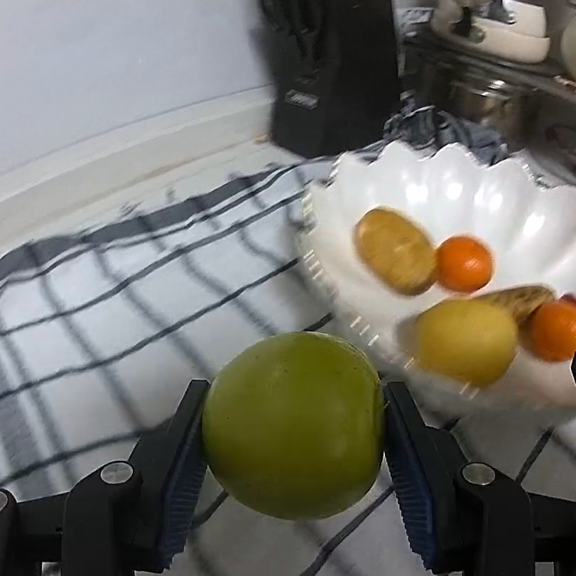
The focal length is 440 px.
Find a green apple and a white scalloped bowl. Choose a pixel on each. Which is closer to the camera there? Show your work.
Green apple: at (295, 411), depth ~ 8.7 cm
White scalloped bowl: at (540, 235), depth ~ 36.2 cm
Compare the depths: 8.7 < 36.2
Closer to the camera: green apple
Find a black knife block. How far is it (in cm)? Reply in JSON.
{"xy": [335, 104], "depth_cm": 44.4}
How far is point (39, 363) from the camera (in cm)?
26.4
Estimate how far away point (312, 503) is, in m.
0.09
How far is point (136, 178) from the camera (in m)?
0.44
